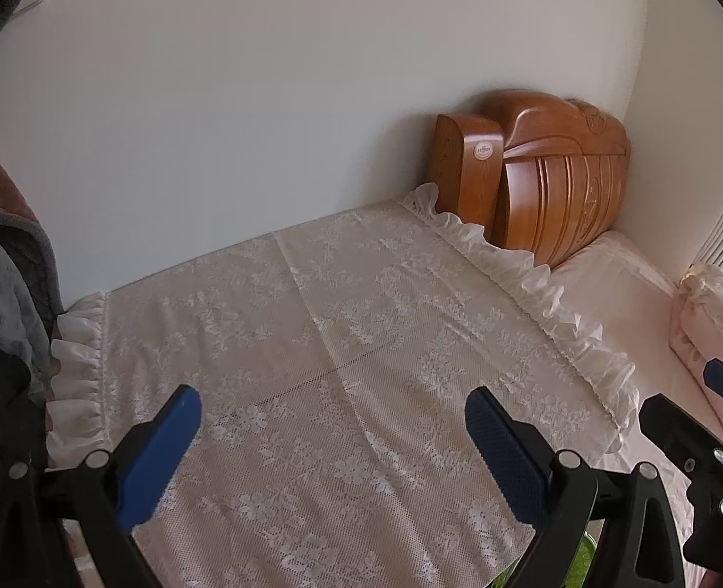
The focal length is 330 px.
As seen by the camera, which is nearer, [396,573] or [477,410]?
[477,410]

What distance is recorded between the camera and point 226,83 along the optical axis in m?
0.350

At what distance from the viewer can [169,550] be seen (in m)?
0.192

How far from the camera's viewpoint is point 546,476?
65 mm

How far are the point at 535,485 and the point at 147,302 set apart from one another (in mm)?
493

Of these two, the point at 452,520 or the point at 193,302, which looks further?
the point at 193,302

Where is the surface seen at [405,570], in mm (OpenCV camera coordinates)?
(47, 245, 212)

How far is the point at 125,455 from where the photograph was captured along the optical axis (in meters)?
0.062

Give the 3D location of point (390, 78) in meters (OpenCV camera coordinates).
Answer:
(0.058, -0.366, 0.468)

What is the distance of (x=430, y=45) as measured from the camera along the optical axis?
18.01 inches

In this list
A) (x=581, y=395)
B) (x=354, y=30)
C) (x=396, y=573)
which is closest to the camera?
(x=396, y=573)

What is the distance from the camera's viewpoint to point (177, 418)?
88 mm

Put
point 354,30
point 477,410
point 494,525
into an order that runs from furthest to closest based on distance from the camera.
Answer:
point 354,30, point 494,525, point 477,410

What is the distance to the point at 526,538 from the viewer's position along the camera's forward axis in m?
0.228

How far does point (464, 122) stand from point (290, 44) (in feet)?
1.059

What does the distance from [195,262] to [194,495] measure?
357mm

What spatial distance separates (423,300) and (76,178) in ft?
1.701

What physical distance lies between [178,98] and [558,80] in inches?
37.81

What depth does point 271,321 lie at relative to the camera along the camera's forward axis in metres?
0.398

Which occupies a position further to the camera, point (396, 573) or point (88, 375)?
point (88, 375)

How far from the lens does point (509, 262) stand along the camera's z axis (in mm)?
487

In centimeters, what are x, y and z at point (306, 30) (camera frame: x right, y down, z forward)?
(-6.8, -38.2, 35.2)

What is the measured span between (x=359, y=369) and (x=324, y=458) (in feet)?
0.358
